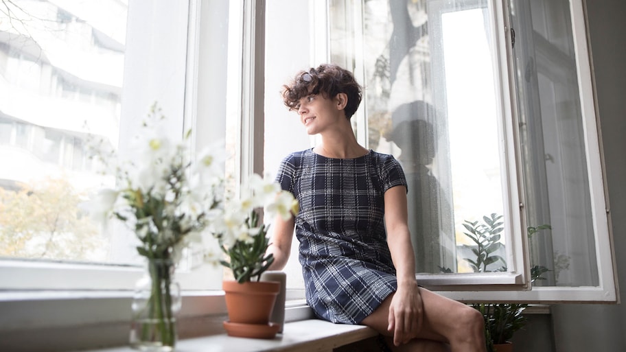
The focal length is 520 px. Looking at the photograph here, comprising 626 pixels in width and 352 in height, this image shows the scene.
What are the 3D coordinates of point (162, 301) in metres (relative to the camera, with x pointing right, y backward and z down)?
(-0.25, -0.88, 0.21)

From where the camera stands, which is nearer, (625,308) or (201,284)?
(201,284)

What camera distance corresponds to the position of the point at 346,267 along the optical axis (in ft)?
5.36

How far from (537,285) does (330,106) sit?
1.20m

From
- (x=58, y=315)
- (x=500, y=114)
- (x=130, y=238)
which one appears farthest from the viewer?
(x=500, y=114)

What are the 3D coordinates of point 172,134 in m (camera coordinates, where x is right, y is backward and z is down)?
(-0.41, -1.53, -0.12)

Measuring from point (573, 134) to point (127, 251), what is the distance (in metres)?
2.01

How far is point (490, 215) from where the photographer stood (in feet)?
6.84

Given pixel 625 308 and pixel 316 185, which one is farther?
pixel 625 308

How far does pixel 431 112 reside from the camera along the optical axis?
88.6 inches

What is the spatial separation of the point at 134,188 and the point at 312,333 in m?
0.68

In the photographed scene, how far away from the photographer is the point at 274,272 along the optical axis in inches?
50.1

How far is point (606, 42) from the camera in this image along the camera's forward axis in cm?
305

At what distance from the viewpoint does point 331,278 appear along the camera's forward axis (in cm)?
165

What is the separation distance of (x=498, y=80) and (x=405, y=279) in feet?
3.21

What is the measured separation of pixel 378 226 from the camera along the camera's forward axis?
179 centimetres

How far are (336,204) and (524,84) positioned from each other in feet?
4.19

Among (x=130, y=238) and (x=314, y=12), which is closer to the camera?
(x=130, y=238)

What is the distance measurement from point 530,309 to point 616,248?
0.60m

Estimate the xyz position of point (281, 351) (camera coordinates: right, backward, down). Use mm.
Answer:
(-64, -1052, 353)

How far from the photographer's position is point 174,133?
60.4 inches

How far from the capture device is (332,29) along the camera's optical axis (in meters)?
2.42

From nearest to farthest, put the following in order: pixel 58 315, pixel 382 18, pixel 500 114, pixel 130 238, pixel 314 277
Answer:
pixel 58 315 < pixel 130 238 < pixel 314 277 < pixel 500 114 < pixel 382 18
